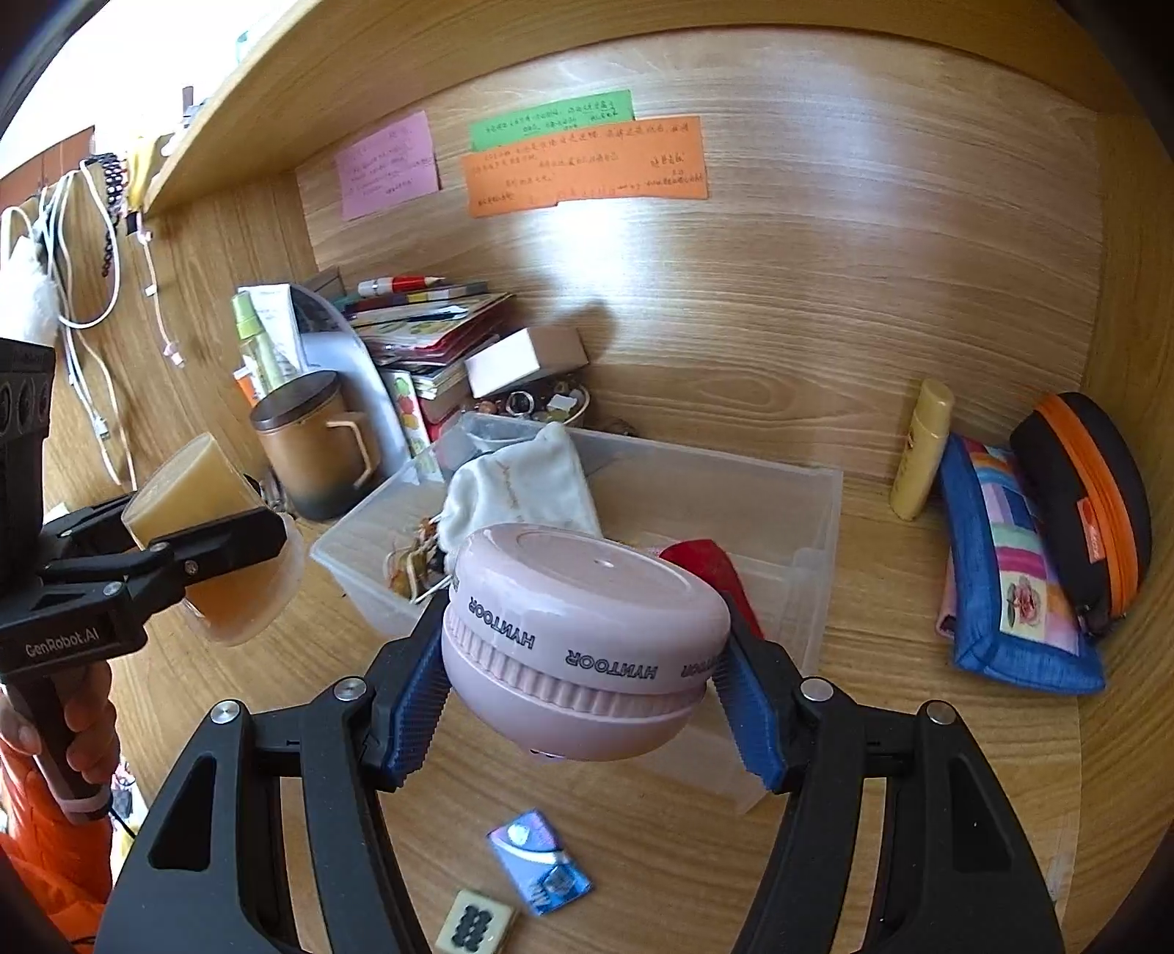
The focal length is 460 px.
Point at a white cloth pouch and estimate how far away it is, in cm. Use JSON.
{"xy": [522, 478], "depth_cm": 27.2}
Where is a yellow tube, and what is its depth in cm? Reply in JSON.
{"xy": [921, 448], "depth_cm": 24.3}
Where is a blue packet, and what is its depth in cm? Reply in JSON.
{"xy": [540, 863], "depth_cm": 14.5}
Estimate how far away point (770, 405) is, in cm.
33.4
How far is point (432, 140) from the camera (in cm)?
30.5
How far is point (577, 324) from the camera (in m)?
0.37
